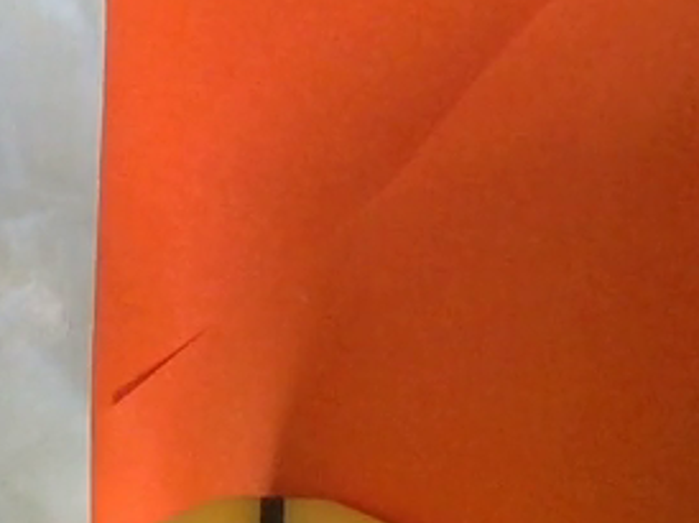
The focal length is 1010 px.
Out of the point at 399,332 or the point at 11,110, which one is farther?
the point at 11,110

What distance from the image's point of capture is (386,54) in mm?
79

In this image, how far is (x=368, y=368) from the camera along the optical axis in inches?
3.38

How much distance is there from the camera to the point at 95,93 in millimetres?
98

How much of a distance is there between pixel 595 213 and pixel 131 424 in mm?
56

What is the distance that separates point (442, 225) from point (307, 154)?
1.4 cm

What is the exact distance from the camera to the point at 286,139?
86 mm

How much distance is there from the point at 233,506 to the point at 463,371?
24mm

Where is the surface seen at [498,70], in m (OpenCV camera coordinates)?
(0.011, -0.014, 0.073)

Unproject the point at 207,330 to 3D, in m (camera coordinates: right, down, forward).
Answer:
(-0.014, 0.006, 0.096)

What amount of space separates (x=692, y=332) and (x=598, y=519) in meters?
0.017

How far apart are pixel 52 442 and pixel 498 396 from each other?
0.192 ft

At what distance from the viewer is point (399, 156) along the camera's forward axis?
80 millimetres

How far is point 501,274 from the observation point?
7.7cm

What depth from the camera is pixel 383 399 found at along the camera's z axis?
86mm

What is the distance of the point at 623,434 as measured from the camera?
75 mm

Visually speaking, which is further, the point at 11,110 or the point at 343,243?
the point at 11,110

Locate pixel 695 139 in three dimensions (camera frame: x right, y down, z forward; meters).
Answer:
(0.023, -0.008, 0.067)

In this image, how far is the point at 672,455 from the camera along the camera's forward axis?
73 mm

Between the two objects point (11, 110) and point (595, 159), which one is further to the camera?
point (11, 110)

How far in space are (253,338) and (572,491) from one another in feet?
0.102
